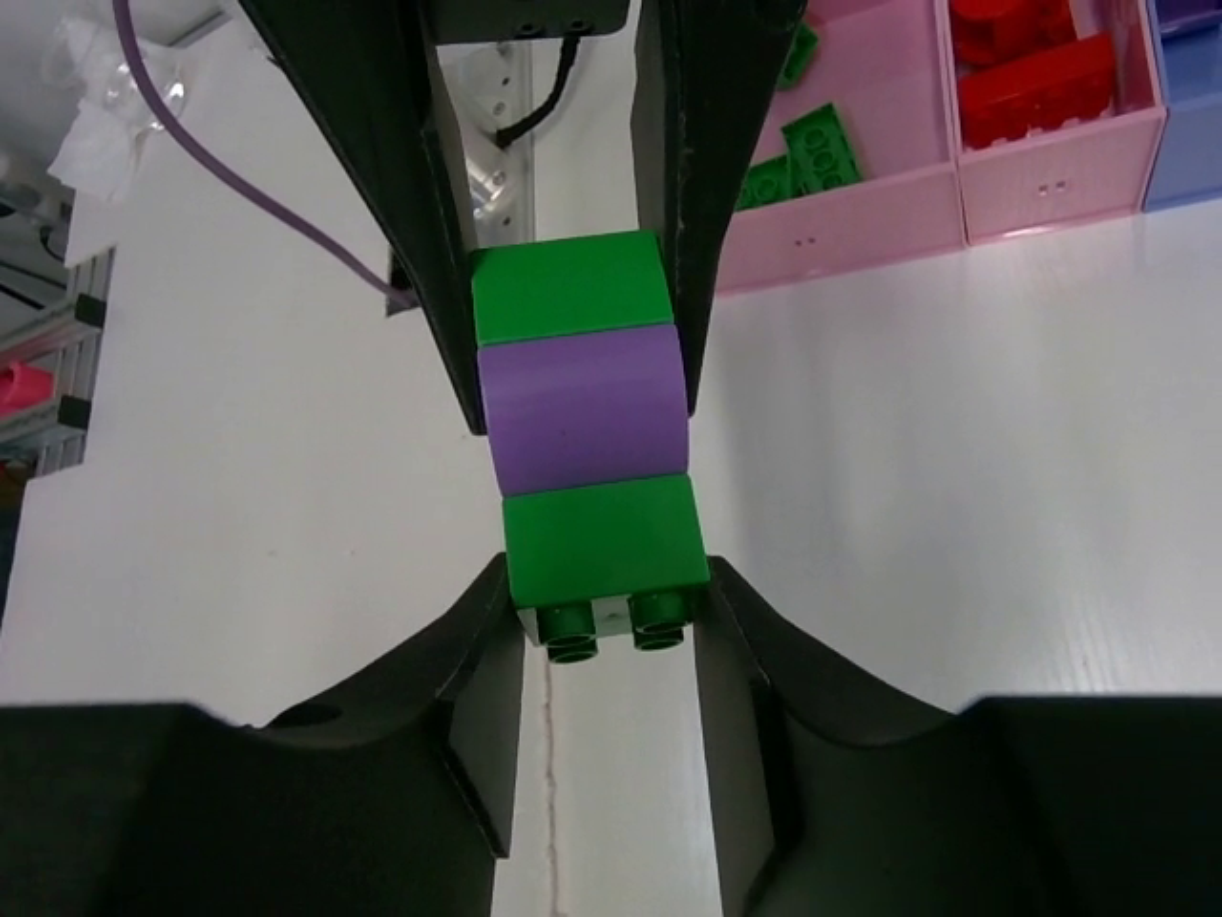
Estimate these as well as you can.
Q1. Please tell me the depth of the green brick at pixel (587, 285) as seen from the camera. Use inches.
A1. around 4.9 inches

Q2. gripper aperture needed for the purple brick at pixel (587, 409), in inches?
A2. around 1.2 inches

Q3. what depth is the purple brick at pixel (587, 409) at
Use inches.
A3. around 4.7 inches

Q4. The length of the green brick at pixel (587, 285) is what, in inches?
A4. around 1.2 inches

